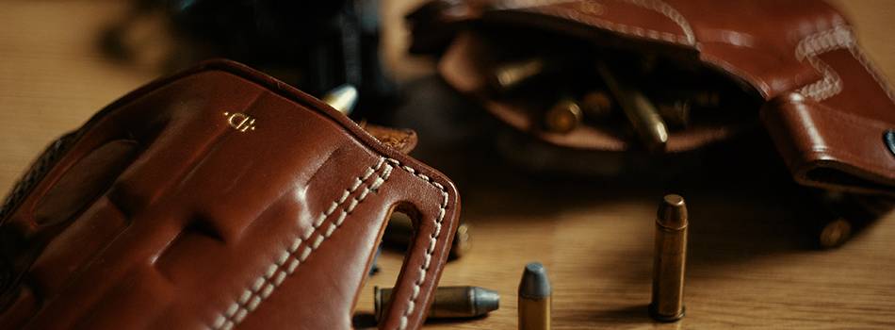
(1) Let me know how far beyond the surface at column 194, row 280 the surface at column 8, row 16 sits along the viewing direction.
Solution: 26.2 cm
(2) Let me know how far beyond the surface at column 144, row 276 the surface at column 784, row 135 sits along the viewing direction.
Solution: 6.3 cm
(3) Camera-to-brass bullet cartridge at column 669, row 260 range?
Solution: 41.4 cm
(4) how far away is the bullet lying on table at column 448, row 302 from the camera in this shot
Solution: 42.2 cm
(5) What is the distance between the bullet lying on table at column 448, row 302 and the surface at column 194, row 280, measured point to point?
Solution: 8.8 cm
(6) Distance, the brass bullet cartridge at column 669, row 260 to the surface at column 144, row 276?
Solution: 15.3 cm
